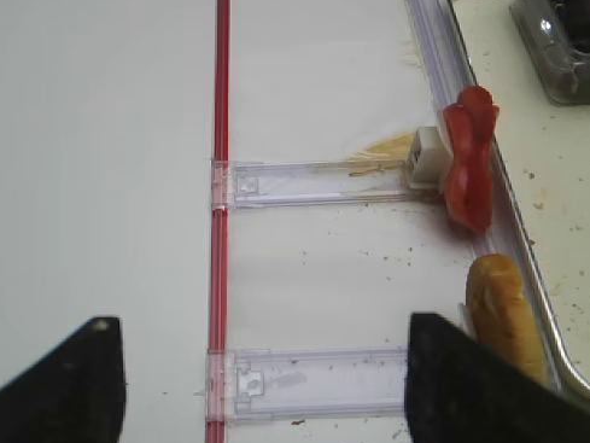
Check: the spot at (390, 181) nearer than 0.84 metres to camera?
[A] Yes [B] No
A
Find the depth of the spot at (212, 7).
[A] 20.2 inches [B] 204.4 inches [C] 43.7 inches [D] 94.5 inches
A
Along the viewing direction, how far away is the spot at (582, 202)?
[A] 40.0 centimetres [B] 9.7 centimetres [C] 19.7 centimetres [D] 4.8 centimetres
A
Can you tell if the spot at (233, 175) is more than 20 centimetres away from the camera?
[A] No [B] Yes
B
